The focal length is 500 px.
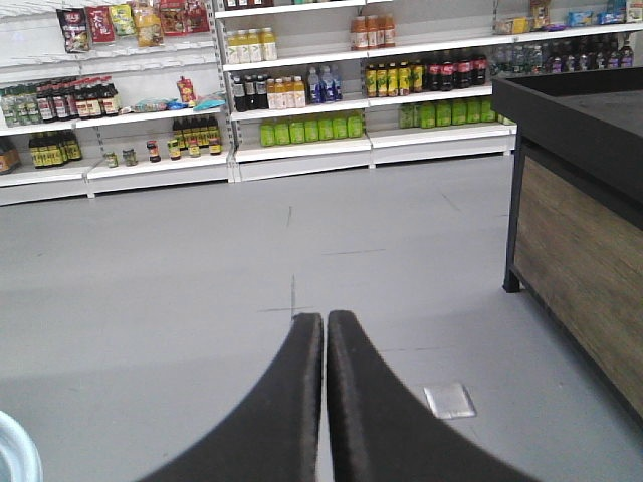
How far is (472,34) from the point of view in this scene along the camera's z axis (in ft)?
11.197

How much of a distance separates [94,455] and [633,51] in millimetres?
3882

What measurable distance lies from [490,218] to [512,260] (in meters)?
0.708

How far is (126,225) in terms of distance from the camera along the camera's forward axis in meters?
2.790

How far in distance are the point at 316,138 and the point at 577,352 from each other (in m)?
2.296

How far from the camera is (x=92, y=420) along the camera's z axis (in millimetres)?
1435

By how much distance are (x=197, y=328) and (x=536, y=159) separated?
4.154 feet

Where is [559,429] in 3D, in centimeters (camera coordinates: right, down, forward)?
(60.5, 51.3, 126.1)

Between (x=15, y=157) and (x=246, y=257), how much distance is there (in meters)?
2.232

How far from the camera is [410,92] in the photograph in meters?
3.317

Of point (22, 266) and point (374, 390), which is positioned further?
point (22, 266)

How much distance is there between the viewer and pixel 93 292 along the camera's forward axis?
211.9 centimetres

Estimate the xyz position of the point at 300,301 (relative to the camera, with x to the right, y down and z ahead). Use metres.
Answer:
(-0.068, 0.292, 1.903)

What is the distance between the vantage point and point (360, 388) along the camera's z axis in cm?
8.3

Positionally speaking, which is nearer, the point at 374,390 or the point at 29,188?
the point at 374,390

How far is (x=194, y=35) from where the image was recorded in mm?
3306

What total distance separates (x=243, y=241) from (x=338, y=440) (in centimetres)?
238.1

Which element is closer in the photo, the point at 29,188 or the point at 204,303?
the point at 204,303

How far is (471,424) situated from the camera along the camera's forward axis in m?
1.300

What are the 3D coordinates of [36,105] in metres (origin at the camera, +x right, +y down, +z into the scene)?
(-1.816, -0.773, 3.241)

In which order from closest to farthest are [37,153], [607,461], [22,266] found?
[607,461]
[22,266]
[37,153]

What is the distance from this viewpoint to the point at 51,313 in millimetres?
1994

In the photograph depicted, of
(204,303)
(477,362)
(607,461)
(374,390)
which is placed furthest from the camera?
(204,303)
